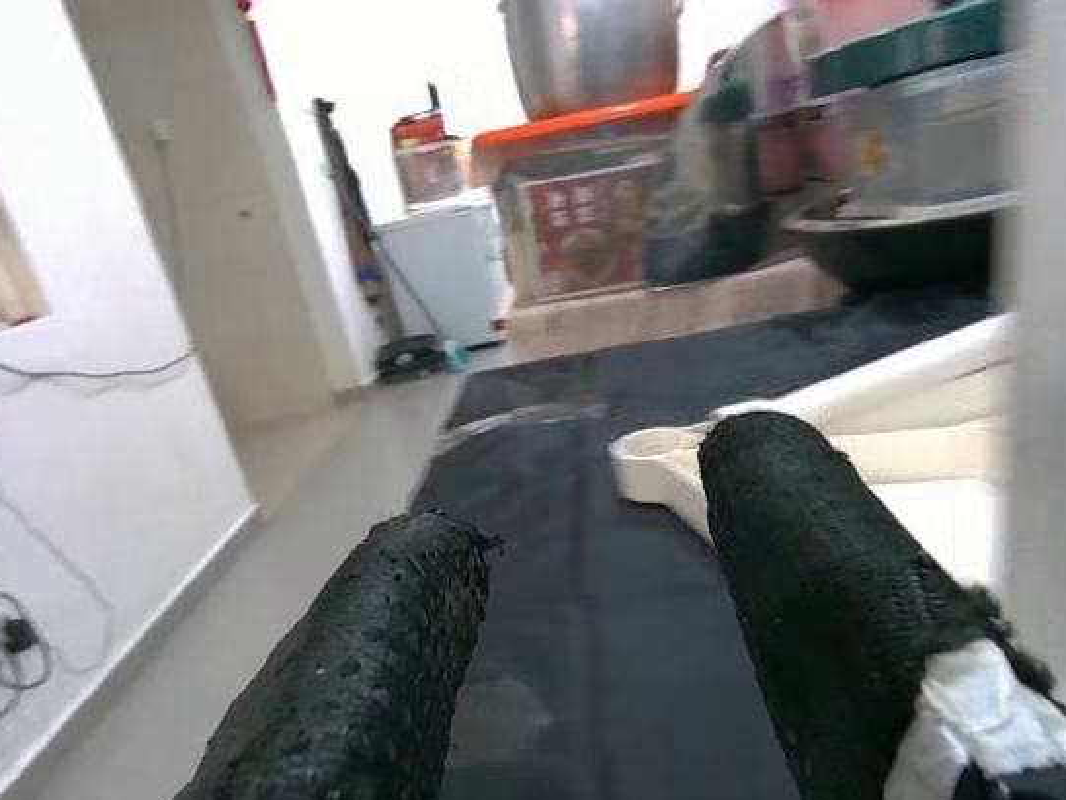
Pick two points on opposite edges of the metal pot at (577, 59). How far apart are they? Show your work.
Physical size ≈ 26.1 cm
Endpoints: (512, 59), (678, 59)
Size in the image = 678 - 512 = 166 px
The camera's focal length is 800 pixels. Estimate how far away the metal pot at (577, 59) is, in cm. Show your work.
Depth = focal length · physical size / size in the image = 800 · 26.1 / 166 = 125.8 cm
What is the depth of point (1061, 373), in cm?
20.0
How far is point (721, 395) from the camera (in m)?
0.732
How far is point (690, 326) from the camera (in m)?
1.260
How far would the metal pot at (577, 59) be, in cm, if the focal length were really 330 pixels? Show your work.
Depth = focal length · physical size / size in the image = 330 · 26.1 / 166 = 51.9 cm
